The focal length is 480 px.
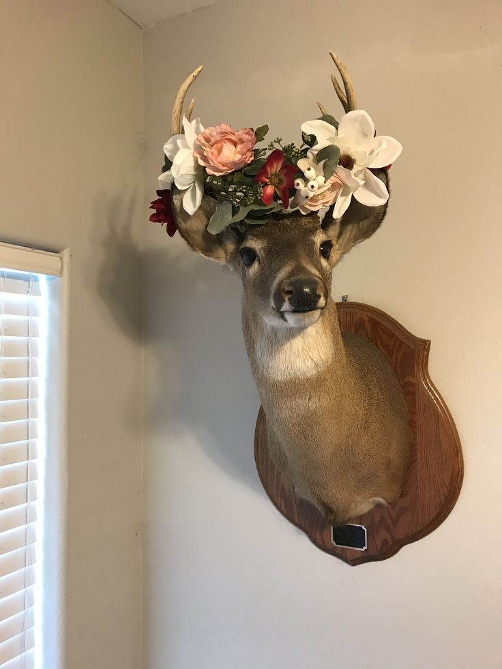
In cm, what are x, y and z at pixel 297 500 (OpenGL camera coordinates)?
(13, -46, -131)

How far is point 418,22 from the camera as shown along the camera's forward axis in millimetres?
1268

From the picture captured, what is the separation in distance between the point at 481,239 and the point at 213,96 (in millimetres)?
928

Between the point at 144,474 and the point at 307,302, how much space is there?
105 cm

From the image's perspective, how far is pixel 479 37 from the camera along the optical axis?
3.93ft

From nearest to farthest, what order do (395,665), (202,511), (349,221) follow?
(349,221), (395,665), (202,511)

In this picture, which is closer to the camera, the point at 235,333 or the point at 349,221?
the point at 349,221

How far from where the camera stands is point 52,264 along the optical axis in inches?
51.3

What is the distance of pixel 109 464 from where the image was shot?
58.3 inches

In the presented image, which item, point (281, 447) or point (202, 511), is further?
point (202, 511)

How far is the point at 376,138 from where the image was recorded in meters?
0.92

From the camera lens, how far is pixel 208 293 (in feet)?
4.98

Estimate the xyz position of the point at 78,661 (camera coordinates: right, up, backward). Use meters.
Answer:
(-0.48, -0.91, -1.33)

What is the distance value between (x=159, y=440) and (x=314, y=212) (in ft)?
3.11

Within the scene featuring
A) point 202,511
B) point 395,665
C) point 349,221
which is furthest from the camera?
point 202,511

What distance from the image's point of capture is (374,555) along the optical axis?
4.07 feet

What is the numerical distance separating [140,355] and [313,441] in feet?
2.64

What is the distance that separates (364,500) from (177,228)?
2.51 ft

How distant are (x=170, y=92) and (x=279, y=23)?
0.41 meters

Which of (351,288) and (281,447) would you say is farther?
(351,288)

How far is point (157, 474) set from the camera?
5.21 ft

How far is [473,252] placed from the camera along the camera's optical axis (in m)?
1.20

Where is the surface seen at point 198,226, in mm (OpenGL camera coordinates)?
(-111, 230, -1018)
